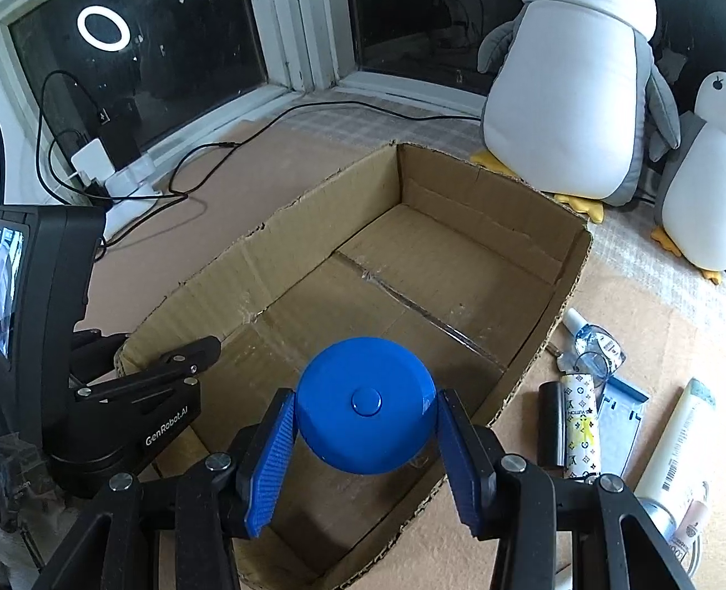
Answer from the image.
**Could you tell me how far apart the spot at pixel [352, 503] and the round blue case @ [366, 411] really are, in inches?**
About 3.4 inches apart.

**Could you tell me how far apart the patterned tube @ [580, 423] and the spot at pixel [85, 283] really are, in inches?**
About 9.6 inches apart.

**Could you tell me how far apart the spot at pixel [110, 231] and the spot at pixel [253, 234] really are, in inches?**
About 10.3 inches apart.

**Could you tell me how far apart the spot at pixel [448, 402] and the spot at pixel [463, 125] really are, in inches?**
About 16.0 inches apart.

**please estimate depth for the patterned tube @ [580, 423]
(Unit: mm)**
The depth is 161 millimeters.

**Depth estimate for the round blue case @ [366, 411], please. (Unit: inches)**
Approximately 4.2 inches.

